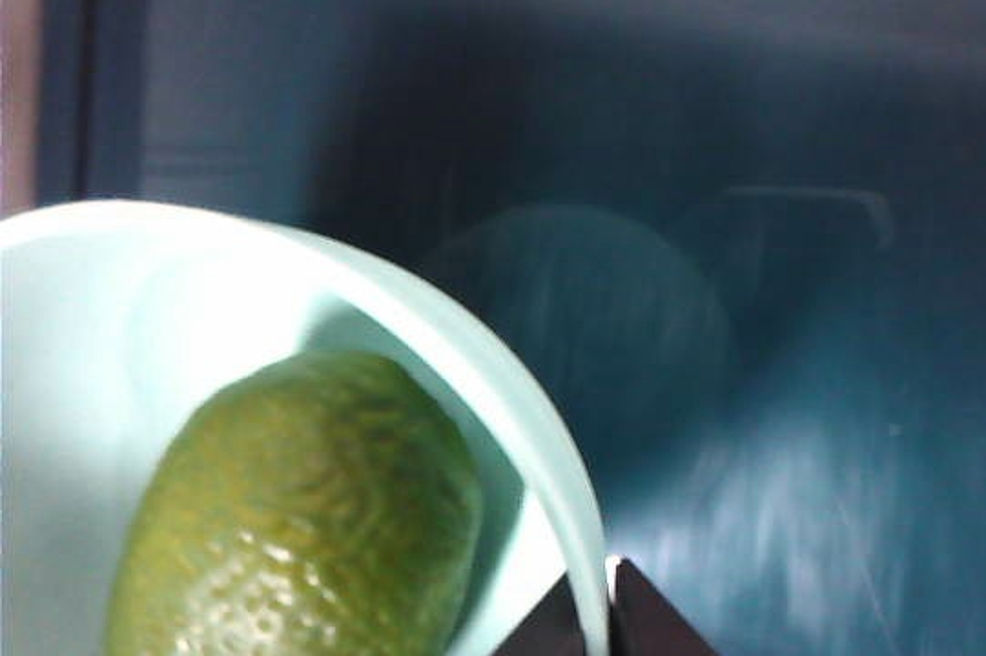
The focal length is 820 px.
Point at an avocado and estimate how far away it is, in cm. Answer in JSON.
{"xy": [292, 576], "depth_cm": 11.3}
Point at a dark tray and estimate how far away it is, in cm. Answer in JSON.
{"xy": [873, 414], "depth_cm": 17.5}
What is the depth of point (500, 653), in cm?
9.3
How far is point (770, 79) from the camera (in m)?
0.167
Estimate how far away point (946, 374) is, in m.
0.170
